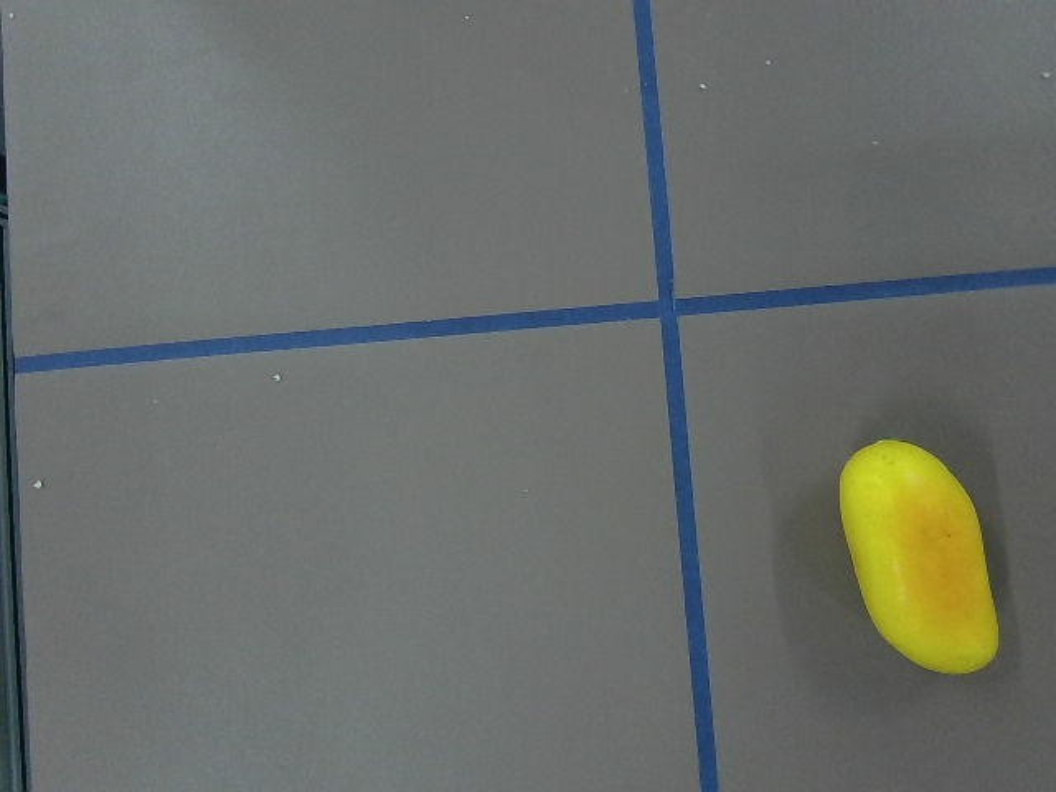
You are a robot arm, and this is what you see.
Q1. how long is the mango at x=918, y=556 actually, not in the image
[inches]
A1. Probably 4.5 inches.

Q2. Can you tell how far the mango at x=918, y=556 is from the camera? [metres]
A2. It's roughly 0.363 metres from the lens.

